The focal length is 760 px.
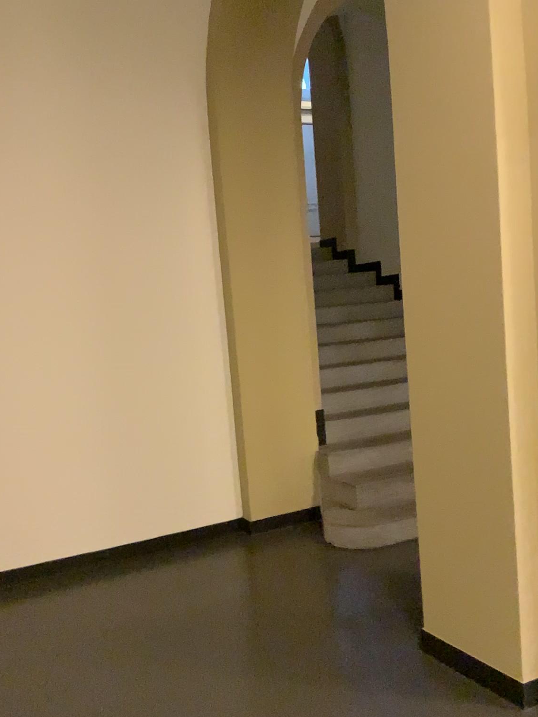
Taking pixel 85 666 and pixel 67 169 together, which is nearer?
pixel 85 666

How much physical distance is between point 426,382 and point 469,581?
76cm

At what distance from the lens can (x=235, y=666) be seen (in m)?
3.05

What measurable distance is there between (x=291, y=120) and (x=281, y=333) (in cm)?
137

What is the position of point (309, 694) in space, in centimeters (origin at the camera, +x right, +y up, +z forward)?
(15, -125, 278)

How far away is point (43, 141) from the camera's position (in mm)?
4332

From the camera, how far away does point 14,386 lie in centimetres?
429

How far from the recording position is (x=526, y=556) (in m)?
2.57

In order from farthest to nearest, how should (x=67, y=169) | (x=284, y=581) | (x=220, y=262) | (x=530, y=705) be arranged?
(x=220, y=262) > (x=67, y=169) > (x=284, y=581) > (x=530, y=705)

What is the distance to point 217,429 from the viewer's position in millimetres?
4886

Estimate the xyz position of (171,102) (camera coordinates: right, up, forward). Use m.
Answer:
(-0.60, 1.57, 4.68)

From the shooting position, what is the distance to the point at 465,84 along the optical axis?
8.39ft

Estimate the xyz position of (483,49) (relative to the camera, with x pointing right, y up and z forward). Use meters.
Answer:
(0.70, 1.01, 2.50)

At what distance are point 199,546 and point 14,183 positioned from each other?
2397 millimetres

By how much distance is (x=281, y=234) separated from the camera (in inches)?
194

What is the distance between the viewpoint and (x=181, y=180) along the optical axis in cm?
474

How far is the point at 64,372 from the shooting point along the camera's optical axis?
443cm

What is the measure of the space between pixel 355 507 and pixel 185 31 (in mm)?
3087

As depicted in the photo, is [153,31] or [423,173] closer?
[423,173]

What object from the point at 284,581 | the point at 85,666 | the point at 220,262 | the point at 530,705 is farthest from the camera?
the point at 220,262

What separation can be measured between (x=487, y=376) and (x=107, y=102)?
2.99 meters

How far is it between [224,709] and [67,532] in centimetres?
203

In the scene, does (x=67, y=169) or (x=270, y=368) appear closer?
(x=67, y=169)
